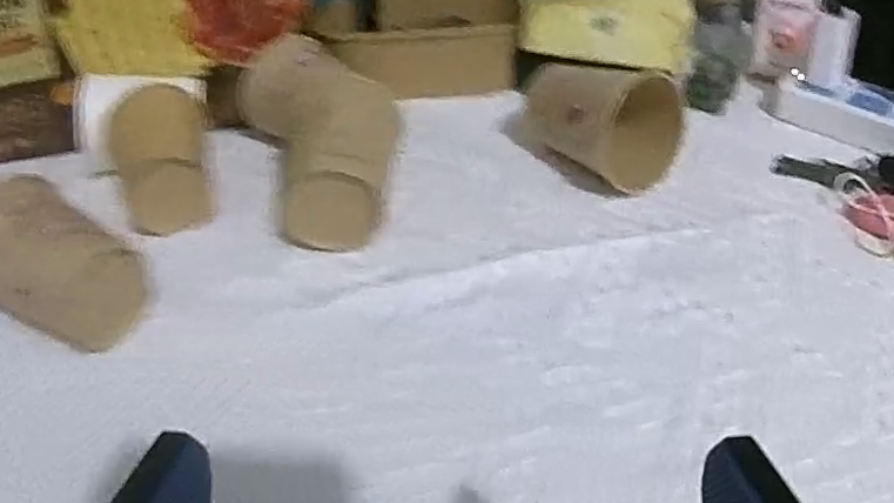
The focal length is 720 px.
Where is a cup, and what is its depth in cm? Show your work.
Location: (613, 121)
Edges: (528, 118), (680, 139)
Span in the image = √((680 − 528)² + (139 − 118)²) = 153 px
True span ≈ 9.6 cm
Depth = focal length × true span ÷ span in the image = 720 × 9.6 ÷ 153 = 45.2 cm
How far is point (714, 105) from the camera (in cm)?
51.2
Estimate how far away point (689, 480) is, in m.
0.248
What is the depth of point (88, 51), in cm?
45.9
